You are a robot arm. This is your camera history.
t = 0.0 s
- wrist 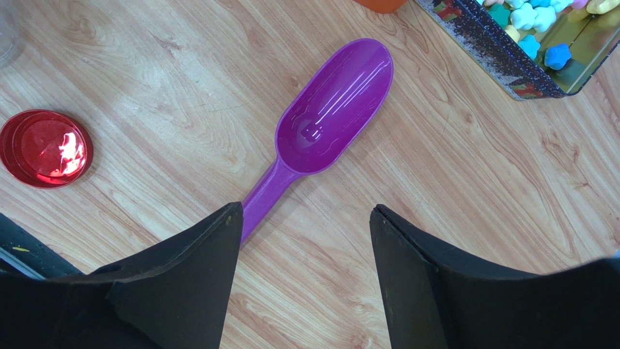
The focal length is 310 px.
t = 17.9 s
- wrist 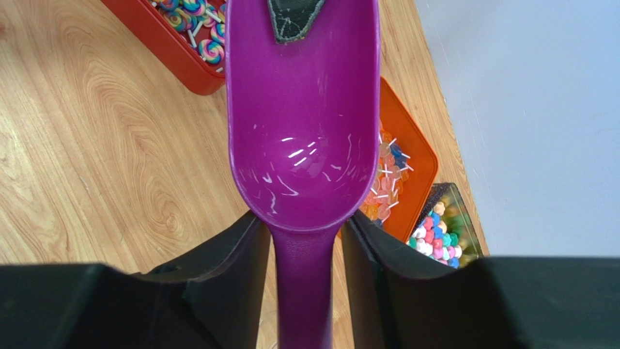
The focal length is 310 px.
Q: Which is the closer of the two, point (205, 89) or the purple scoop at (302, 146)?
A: purple scoop at (302, 146)
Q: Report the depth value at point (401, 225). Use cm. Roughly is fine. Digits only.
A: 44
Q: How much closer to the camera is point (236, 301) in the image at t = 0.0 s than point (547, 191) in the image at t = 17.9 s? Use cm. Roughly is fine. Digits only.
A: 23
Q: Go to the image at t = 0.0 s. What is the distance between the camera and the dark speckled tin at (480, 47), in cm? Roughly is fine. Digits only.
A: 29
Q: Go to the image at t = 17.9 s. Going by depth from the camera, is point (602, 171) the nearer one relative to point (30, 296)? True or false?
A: False
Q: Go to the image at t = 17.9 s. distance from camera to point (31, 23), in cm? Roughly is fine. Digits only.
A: 25
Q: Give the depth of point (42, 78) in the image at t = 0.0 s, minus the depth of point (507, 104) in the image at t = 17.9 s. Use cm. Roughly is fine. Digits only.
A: -28
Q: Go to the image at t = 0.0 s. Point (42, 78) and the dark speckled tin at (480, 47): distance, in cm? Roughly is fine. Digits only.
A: 38
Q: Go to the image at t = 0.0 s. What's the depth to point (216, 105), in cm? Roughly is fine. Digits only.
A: 28
